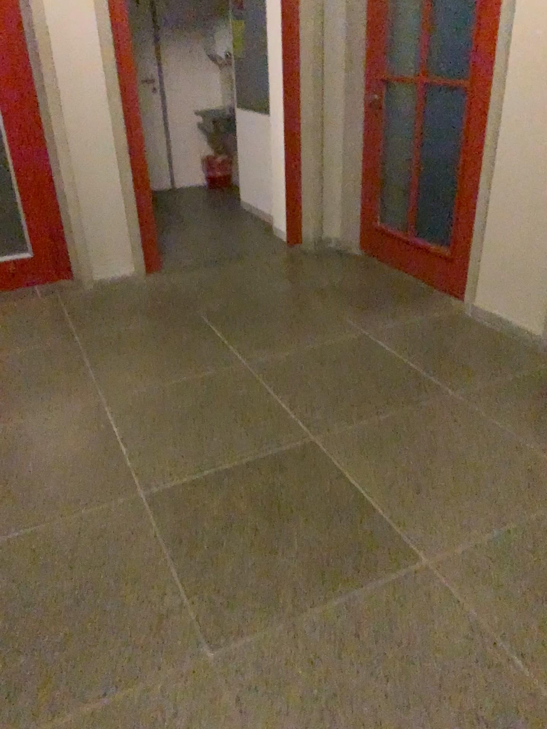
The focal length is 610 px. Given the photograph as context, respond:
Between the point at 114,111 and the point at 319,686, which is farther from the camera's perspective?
the point at 114,111

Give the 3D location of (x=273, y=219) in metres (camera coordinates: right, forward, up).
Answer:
(0.01, 4.51, 1.02)

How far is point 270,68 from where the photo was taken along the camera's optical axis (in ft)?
13.4

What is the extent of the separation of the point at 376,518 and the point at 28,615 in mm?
1053

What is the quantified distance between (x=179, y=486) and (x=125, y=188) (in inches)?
88.5

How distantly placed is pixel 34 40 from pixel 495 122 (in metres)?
2.40

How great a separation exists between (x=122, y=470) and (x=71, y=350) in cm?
108

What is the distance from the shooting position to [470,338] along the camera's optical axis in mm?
2980

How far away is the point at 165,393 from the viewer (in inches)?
104

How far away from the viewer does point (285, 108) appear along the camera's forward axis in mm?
4047

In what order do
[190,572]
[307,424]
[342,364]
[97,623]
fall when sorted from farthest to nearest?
[342,364] > [307,424] > [190,572] > [97,623]

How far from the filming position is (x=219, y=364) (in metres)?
2.86

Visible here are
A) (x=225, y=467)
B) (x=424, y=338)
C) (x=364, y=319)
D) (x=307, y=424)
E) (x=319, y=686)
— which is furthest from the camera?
(x=364, y=319)

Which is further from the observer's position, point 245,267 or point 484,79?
point 245,267

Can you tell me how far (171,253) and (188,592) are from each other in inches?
119

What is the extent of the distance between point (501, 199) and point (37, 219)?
2663 millimetres

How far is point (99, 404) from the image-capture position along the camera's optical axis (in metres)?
2.60

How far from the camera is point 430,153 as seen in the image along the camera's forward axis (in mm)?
3436

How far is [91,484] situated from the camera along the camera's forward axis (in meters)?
2.13

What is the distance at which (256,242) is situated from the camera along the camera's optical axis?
4.49m

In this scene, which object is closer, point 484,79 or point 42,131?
point 484,79

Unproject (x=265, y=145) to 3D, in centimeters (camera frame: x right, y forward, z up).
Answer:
(-5, 452, 157)

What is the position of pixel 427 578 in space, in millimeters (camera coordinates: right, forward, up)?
(438, 1716, -627)
